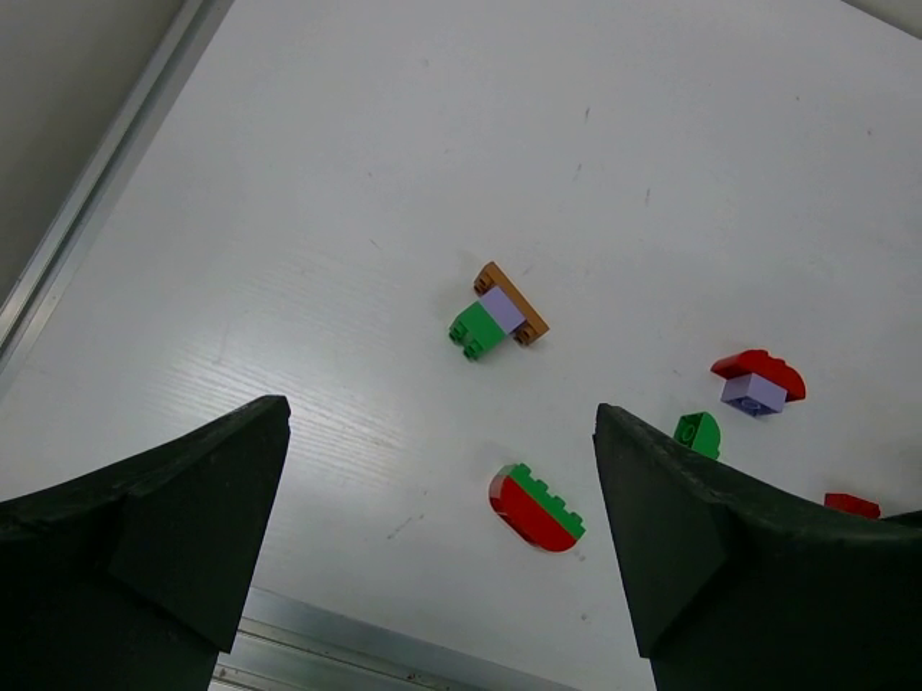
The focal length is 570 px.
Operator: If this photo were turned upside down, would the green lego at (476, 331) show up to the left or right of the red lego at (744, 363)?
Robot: Right
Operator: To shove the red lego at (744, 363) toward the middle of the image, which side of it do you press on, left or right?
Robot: Right
